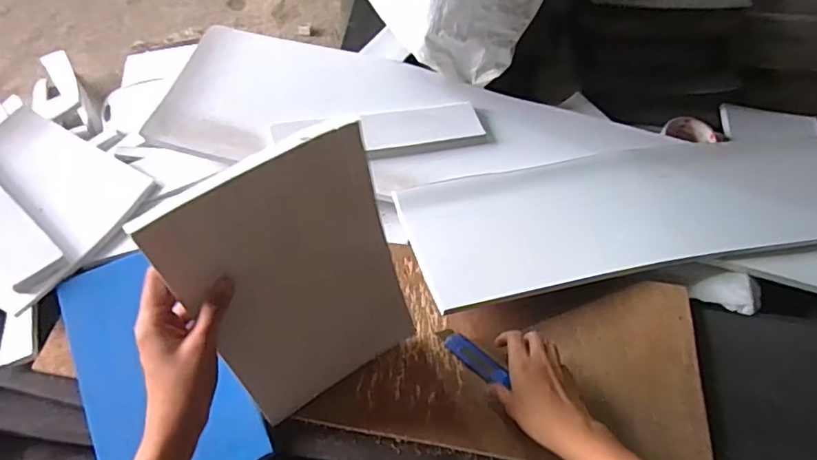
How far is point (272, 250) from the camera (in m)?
0.452
